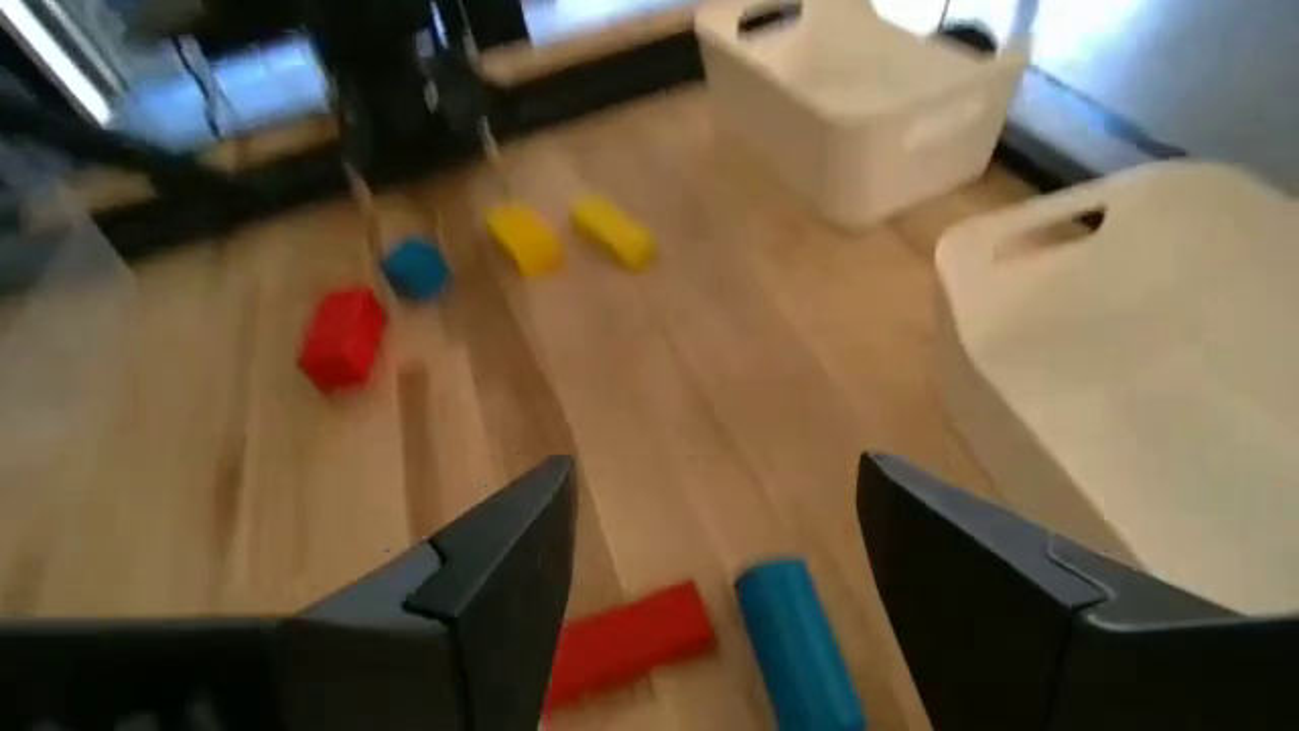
Operator: Moving the blue cylinder near [796, 648] only sideways to close the gap with the blue cube near [417, 273], does it go right or left?
Robot: left
Operator: Would a camera move just long enough to touch the yellow block near [605, 224] be too short to touch the blue cylinder near [796, 648]?
Robot: no
Operator: If the photo were flipped upside down, which of the red bar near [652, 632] or the blue cube near [417, 273] would end up nearer the top edge?
Robot: the red bar
Operator: Scanning the image column by column from left to right, which do you reach first, the blue cube near [417, 273] or the blue cylinder near [796, 648]?
Robot: the blue cube
Operator: Suppose the yellow block near [605, 224] were placed in the red bar's spot. Would it appear larger in the camera image than it does now?
Robot: yes
Operator: Which of the blue cube near [417, 273] or the red bar has the larger y coordinate if y increases downward in the image?
Robot: the red bar
